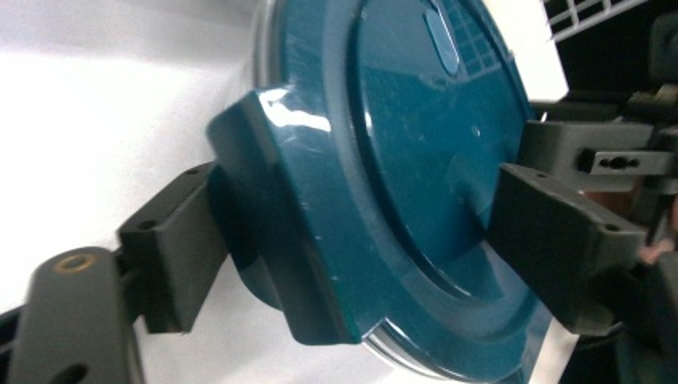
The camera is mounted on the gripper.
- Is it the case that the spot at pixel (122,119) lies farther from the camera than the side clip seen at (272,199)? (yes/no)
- yes
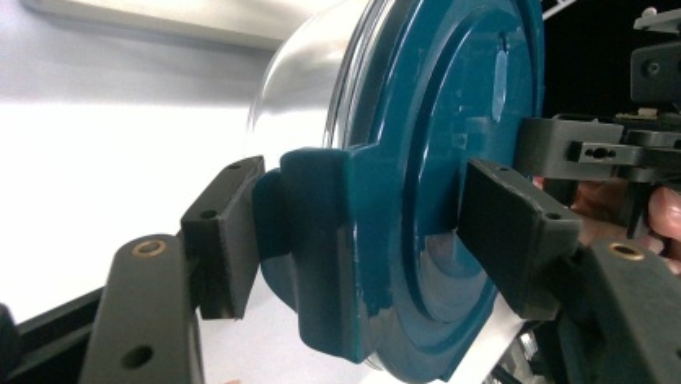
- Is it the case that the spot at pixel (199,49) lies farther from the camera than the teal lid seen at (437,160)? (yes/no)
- yes
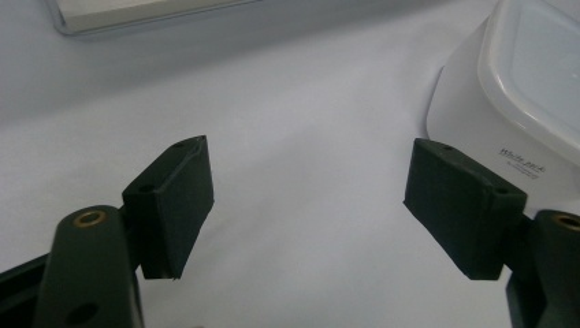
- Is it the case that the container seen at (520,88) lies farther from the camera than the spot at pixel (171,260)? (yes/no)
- yes
